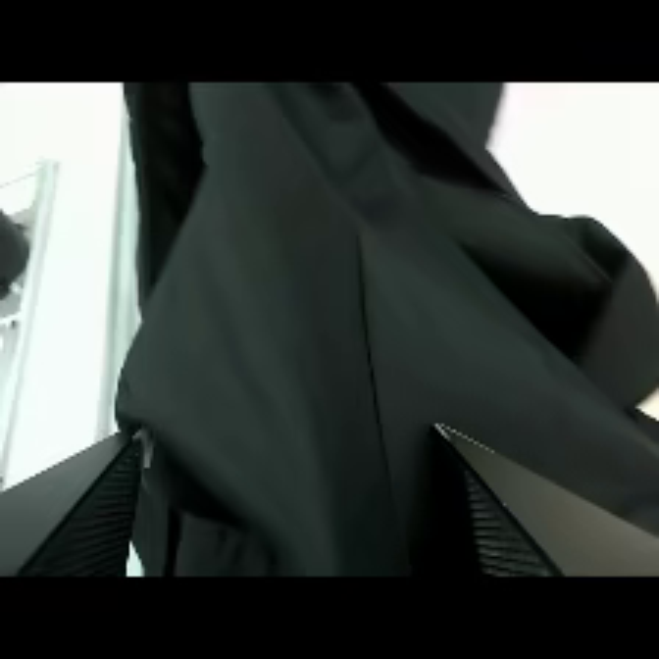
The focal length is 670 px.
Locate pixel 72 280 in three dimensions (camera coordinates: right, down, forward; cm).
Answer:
(-21.5, -8.5, 67.8)

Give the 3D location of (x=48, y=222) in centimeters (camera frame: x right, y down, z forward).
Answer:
(-26.3, -15.9, 74.8)

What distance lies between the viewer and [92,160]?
804mm

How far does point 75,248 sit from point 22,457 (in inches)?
9.87

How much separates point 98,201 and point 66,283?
0.121 metres

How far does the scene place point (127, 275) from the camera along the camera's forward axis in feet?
2.175

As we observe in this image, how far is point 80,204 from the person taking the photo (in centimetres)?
75.5

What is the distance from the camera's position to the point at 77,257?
0.698 m

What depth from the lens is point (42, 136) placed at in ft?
2.918

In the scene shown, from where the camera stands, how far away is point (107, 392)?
1.869 feet

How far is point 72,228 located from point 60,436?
0.900 ft

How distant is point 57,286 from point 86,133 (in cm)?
27.4

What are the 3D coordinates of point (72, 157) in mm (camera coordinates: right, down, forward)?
(-261, -255, 826)

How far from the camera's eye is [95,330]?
24.56 inches

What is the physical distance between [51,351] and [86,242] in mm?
145

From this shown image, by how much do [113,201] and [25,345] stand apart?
199 mm

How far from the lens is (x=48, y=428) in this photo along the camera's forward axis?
0.567 metres

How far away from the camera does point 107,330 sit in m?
0.618
